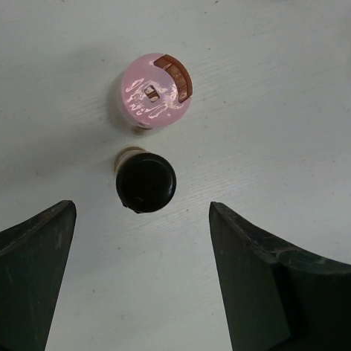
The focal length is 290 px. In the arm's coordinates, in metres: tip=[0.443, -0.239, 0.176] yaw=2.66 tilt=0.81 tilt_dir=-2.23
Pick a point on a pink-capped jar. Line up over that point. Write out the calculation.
Pink-capped jar: pixel (150, 92)
Spot straight below the gripper: (131, 194)
Gap right in the picture ≈ 0.012 m
Gap up in the picture ≈ 0.066 m
Picture right, in the arm's axes = (cos(yaw), sin(yaw)) = (cos(2.66), sin(2.66)) = (-0.886, 0.463)
Picture up, in the arm's axes = (-sin(yaw), cos(yaw)) = (-0.463, -0.886)
Move = gap right · picture right + gap up · picture up = 0.012 · (-0.886, 0.463) + 0.066 · (-0.463, -0.886) = (-0.041, -0.053) m
New position = tip + move = (0.443, -0.239) + (-0.041, -0.053) = (0.402, -0.292) m
Length of the move = √((-0.041)² + (-0.053)²) = 0.067 m
Lined up before the move (within 0.02 m)? 0.067 ≥ 0.02, so no
